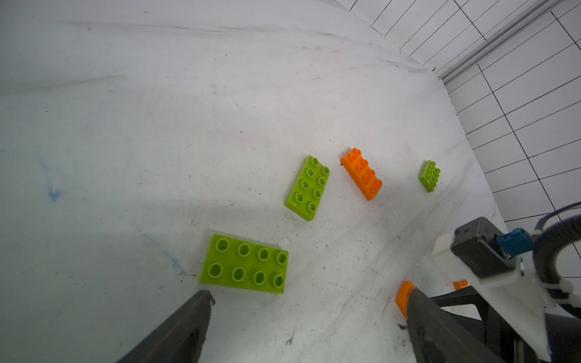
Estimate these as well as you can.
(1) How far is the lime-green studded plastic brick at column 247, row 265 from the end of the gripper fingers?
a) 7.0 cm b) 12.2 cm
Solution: a
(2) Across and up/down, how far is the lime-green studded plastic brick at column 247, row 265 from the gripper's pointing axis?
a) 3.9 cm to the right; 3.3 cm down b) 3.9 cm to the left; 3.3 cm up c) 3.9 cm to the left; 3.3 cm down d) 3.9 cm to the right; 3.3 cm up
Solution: c
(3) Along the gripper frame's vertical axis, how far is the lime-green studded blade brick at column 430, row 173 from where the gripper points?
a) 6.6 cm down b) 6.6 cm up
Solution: a
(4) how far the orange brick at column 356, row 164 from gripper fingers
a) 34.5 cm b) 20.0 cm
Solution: b
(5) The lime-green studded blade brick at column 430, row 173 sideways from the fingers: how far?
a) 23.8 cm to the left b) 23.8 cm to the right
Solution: b
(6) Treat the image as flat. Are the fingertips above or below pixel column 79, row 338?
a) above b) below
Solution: a
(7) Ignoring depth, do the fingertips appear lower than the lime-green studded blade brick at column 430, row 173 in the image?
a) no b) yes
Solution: b
